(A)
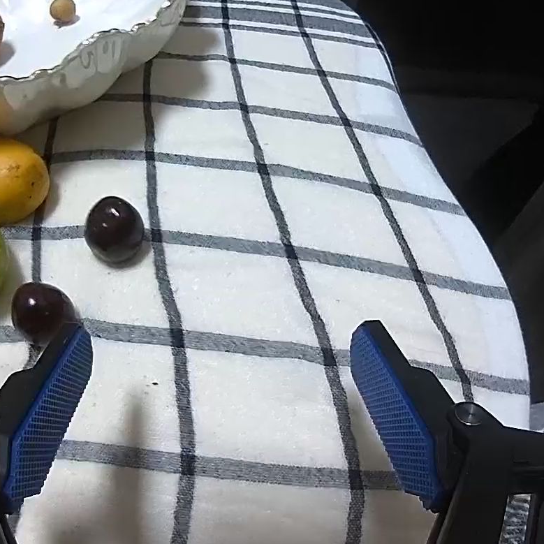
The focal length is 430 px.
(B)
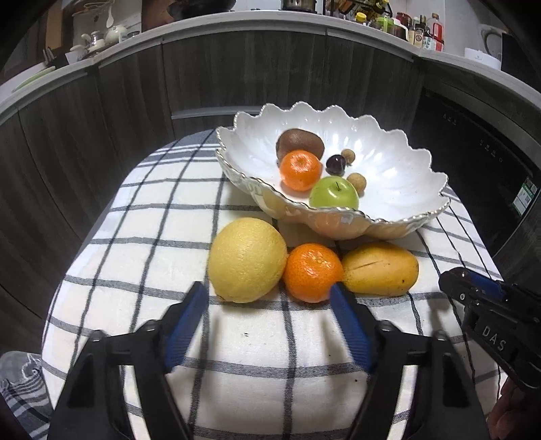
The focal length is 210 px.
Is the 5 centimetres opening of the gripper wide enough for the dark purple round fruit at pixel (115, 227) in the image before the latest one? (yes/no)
Yes.

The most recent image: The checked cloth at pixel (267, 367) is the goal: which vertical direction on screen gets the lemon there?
down

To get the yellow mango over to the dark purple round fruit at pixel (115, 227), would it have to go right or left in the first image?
right

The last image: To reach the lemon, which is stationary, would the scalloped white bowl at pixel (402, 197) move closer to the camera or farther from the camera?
closer

